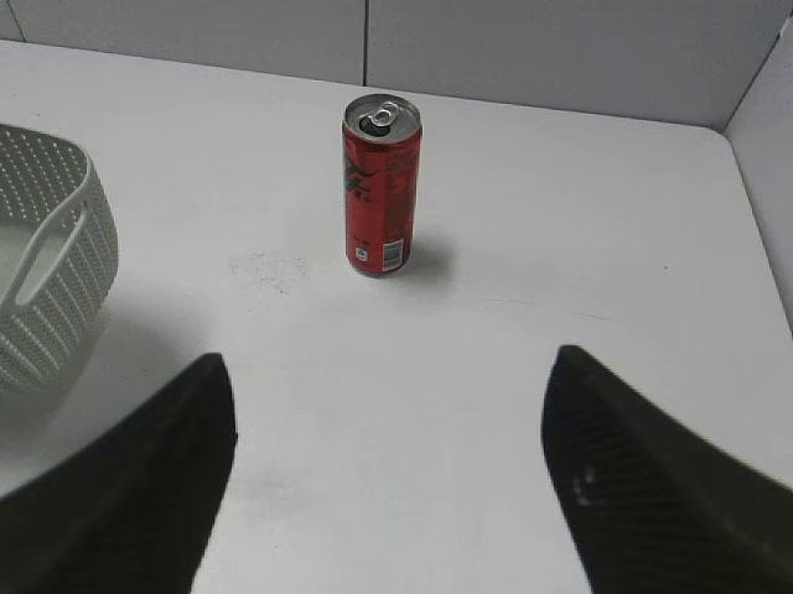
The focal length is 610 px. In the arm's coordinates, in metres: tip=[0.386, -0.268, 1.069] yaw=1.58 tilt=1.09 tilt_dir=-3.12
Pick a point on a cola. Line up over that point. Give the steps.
Cola: pixel (381, 187)
Spot straight below the gripper: below the image
Offset right in the image: about -0.007 m
Offset up in the image: about 0.253 m
Image right, in the arm's axes = (cos(yaw), sin(yaw)) = (cos(1.58), sin(1.58)) = (-0.009, 1.000)
Image up, in the arm's axes = (-sin(yaw), cos(yaw)) = (-1.000, -0.009)
Move = offset right * image right + offset up * image up = -0.007 * (-0.009, 1.000) + 0.253 * (-1.000, -0.009) = (-0.253, -0.009) m
New position = tip + move = (0.386, -0.268) + (-0.253, -0.009) = (0.133, -0.277) m
Distance to move = sqrt((-0.253)^2 + (-0.009)^2) = 0.253 m
Lined up before the move (within 0.02 m)? 0.253 >= 0.02, so no
